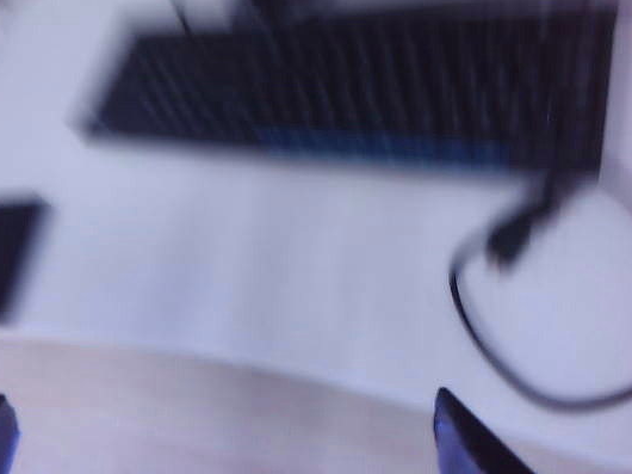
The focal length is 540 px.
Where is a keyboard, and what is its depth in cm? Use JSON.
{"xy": [468, 86], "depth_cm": 39.0}
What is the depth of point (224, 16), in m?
0.57
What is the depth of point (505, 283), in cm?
34.0
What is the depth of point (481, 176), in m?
0.38
